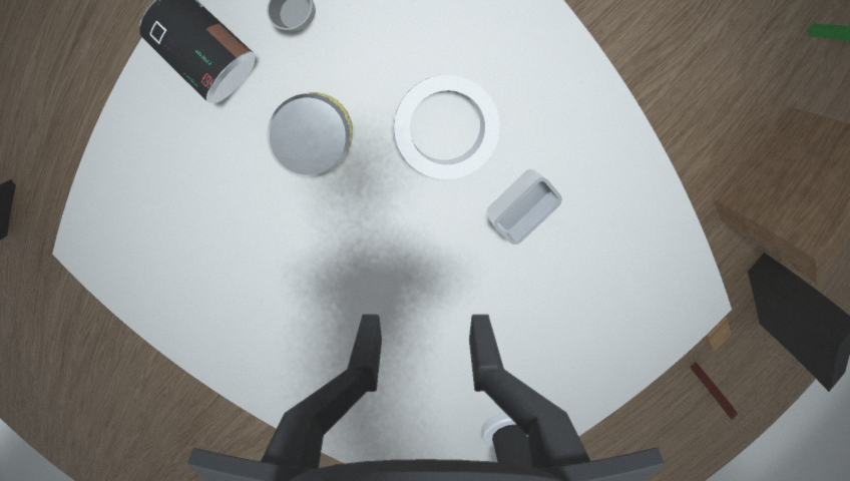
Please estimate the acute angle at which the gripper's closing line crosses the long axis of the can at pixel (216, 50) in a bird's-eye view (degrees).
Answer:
47
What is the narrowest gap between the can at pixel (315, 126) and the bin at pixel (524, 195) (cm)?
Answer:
16.8
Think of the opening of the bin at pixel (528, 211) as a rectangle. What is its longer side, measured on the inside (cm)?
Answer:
6.9
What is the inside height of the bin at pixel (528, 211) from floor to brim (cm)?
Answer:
3.2
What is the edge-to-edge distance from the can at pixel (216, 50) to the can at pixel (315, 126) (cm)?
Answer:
5.3
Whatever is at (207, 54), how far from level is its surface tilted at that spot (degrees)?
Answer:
18
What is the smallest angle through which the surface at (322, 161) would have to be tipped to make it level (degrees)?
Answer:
0
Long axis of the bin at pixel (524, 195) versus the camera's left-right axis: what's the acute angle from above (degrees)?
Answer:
46
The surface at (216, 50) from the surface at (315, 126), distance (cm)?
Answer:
12.3
